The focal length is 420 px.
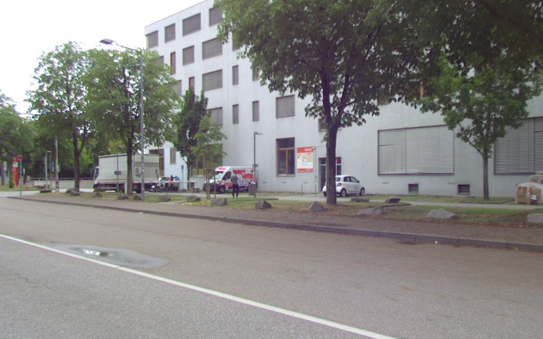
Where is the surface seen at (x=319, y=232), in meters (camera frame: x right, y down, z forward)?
(1.35, 1.71, 11.54)

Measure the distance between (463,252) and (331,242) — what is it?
2.85 metres

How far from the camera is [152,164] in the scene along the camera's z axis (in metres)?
38.4

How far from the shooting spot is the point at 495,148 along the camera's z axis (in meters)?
26.5

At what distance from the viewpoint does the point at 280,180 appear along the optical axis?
127 ft

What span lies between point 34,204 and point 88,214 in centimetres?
943

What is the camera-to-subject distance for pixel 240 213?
15966 mm

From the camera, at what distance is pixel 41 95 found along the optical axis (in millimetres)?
31075

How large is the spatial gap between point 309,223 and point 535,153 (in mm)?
19637

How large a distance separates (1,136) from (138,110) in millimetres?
23580

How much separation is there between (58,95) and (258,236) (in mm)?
28173

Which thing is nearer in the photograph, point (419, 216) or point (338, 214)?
point (419, 216)

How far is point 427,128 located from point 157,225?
22.3m

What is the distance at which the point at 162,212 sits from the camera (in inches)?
691

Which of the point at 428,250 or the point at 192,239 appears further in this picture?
the point at 192,239

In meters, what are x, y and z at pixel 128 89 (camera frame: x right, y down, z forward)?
(-8.84, -4.83, 26.48)

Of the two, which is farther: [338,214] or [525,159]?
[525,159]

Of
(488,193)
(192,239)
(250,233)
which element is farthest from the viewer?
(488,193)

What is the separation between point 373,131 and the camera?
32.4 meters

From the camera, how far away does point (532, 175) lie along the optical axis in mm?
25036

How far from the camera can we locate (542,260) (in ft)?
23.0

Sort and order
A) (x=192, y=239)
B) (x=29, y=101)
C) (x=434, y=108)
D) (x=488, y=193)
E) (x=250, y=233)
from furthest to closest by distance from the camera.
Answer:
(x=29, y=101)
(x=434, y=108)
(x=488, y=193)
(x=250, y=233)
(x=192, y=239)

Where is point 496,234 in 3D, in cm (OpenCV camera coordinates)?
(515, 145, 930)
